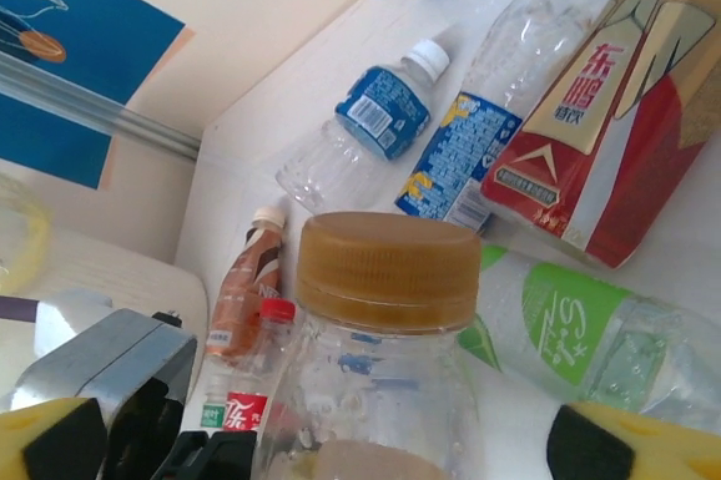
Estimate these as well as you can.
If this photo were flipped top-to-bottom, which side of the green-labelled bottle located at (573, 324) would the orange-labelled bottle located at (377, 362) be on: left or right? Left.
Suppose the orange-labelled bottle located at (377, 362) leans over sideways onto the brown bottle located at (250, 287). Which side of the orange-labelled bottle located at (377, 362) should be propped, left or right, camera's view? Left.
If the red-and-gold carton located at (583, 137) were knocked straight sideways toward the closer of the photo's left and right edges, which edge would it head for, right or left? Right.
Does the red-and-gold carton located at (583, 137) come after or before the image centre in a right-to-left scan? Before.
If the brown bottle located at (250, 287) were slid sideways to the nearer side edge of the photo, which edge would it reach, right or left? Left.
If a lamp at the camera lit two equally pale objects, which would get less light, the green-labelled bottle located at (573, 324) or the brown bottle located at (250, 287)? The brown bottle.
